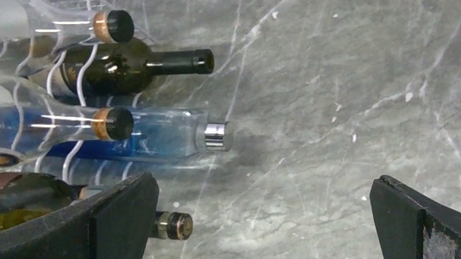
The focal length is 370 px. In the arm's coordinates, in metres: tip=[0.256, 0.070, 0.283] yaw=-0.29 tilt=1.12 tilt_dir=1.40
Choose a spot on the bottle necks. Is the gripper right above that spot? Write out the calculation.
Bottle necks: pixel (165, 61)
Where the gripper would land: (332, 210)
Error right in the picture: about -0.184 m
Error up in the picture: about 0.169 m
Picture right, in the arm's axes = (cos(yaw), sin(yaw)) = (cos(-0.29), sin(-0.29)) = (0.958, -0.286)
Picture up, in the arm's axes = (-sin(yaw), cos(yaw)) = (0.286, 0.958)
Move = error right * picture right + error up * picture up = -0.184 * (0.958, -0.286) + 0.169 * (0.286, 0.958) = (-0.128, 0.215) m
Goal = tip + move = (0.256, 0.070) + (-0.128, 0.215) = (0.128, 0.285) m
Distance to move = sqrt((-0.128)^2 + 0.215^2) = 0.250 m
Lined up (within 0.02 m)? 0.250 >= 0.02, so no
